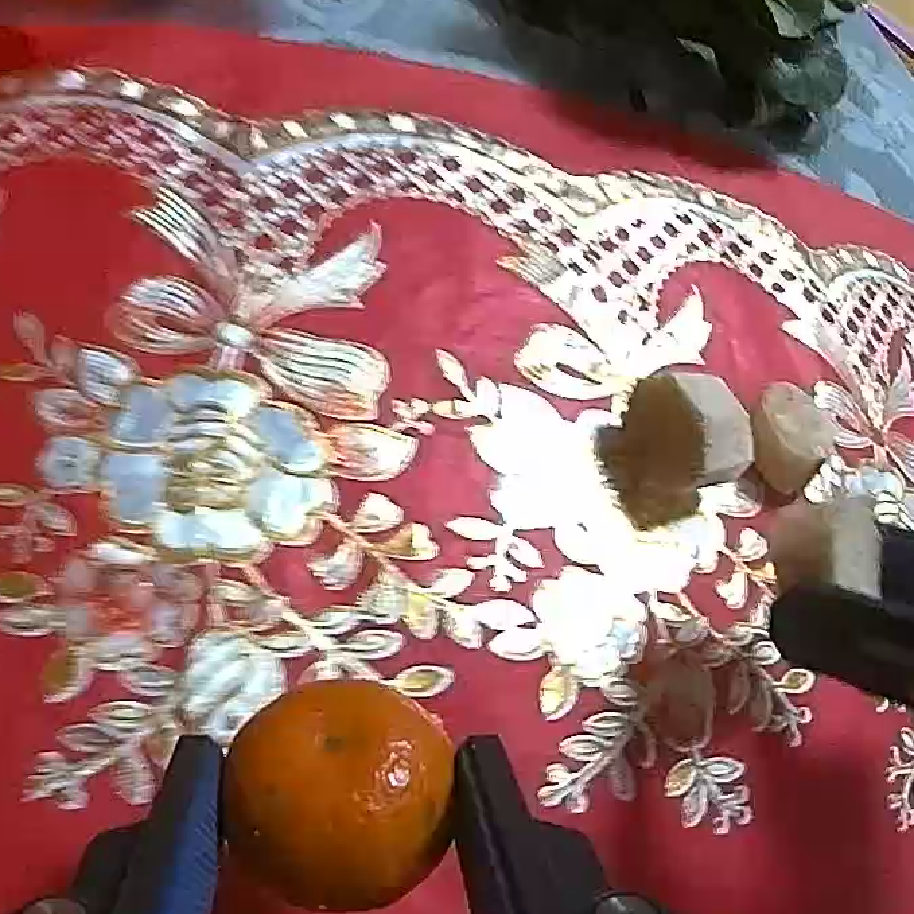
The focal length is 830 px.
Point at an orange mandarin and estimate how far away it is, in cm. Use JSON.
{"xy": [342, 794], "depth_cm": 10.6}
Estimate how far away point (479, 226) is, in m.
0.233
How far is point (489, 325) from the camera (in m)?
0.218
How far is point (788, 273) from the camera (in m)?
0.261
